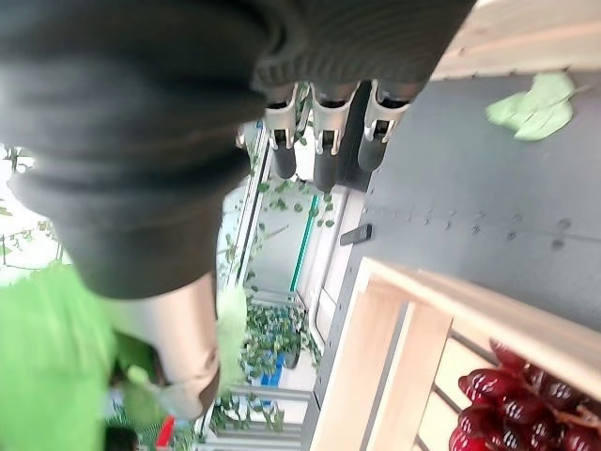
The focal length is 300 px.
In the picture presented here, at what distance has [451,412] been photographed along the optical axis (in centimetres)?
33.7

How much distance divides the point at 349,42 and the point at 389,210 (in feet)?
1.90

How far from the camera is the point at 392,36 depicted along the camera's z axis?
2.65 inches

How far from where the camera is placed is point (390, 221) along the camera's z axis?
0.60 m

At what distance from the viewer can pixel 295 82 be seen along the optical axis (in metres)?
0.08

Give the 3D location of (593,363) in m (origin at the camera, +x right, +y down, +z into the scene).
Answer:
(0.147, 0.059, 0.140)

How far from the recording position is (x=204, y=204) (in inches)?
2.47

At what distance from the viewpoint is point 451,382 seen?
0.34 m

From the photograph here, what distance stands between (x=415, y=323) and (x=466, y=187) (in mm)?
207

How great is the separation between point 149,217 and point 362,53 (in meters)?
0.06

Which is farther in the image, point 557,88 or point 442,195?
point 442,195

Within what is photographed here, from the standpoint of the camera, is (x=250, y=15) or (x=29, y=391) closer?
(x=250, y=15)

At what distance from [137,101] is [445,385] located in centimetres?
41.8

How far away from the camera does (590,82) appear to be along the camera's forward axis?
0.28 metres

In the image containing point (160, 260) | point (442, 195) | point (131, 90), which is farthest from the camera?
point (442, 195)

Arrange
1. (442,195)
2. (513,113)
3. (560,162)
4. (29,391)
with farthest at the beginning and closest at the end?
(442,195) → (513,113) → (560,162) → (29,391)

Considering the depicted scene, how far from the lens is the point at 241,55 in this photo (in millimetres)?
53

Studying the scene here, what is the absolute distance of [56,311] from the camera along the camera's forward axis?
0.10 meters

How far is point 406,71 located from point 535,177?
330mm

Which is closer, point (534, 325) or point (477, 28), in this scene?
point (534, 325)

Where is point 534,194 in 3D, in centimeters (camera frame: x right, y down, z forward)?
(26.1, -4.6, 31.4)

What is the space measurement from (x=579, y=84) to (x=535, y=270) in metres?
0.19

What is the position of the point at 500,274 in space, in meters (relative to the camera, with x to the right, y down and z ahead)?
(0.241, 0.040, 0.337)
